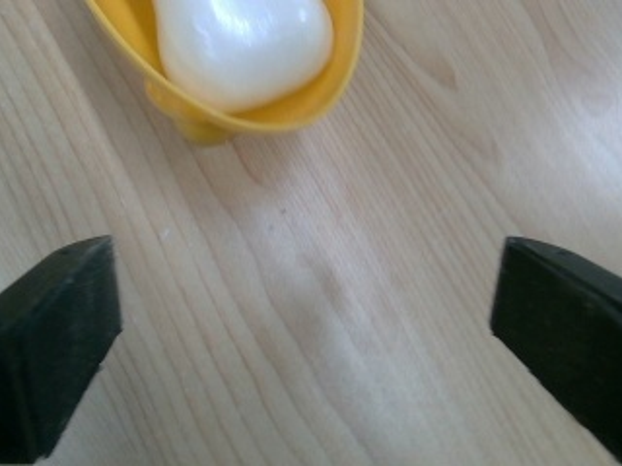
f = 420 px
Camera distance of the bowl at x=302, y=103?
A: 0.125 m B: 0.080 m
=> A
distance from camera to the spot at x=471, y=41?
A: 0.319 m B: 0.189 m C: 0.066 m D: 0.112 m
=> B
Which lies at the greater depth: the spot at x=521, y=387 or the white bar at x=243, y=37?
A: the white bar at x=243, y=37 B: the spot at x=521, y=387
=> B
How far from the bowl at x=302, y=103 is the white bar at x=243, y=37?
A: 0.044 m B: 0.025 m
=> B
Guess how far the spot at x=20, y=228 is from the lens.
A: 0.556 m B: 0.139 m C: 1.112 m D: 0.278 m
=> B
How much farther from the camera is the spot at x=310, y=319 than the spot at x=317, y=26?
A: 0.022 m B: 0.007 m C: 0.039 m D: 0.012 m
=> C
